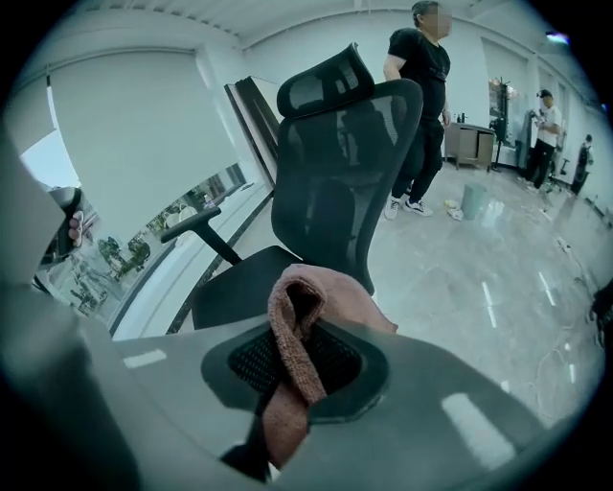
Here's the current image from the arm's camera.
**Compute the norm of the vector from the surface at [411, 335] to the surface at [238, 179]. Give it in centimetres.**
Roughly 266.9 cm in a straight line.

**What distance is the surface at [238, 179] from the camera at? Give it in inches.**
Close to 83.6 in.

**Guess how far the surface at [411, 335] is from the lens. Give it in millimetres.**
It's roughly 543 mm from the lens.

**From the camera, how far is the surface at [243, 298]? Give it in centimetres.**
Depth: 47.5 cm.

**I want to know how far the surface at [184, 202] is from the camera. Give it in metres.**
I'd estimate 1.198 m.

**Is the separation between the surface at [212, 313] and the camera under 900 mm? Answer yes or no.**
Yes.

